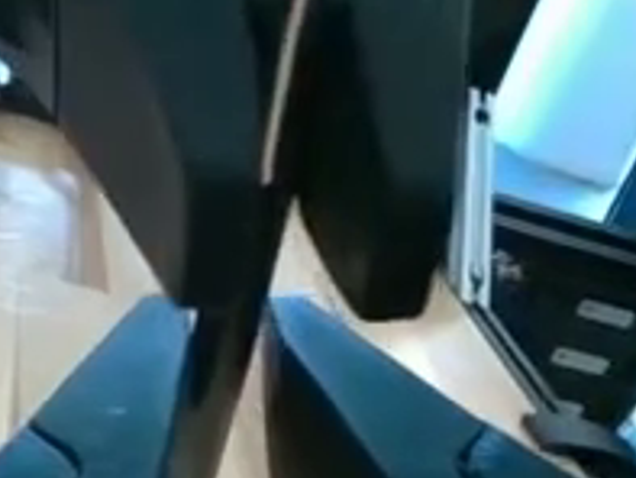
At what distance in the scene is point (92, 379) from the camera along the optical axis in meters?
0.08

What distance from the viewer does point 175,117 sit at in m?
0.09

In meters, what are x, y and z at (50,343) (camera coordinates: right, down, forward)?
(-0.113, 0.044, 0.432)

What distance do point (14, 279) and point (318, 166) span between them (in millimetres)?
398

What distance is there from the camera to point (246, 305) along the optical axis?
97 mm

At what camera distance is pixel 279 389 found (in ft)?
0.32

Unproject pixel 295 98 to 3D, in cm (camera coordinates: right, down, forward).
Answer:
(-0.2, -1.2, 9.0)

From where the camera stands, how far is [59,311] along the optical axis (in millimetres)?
459

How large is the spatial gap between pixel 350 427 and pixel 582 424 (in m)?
0.49

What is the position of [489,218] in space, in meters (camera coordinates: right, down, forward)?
(0.108, -0.015, 0.718)

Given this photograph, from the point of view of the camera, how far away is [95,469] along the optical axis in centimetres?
6.8

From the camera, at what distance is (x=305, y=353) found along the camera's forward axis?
0.09 metres

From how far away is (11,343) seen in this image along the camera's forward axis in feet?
1.38

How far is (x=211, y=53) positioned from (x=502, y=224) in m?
0.70

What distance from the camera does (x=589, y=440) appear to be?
1.762 ft

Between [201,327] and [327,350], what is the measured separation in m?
0.01
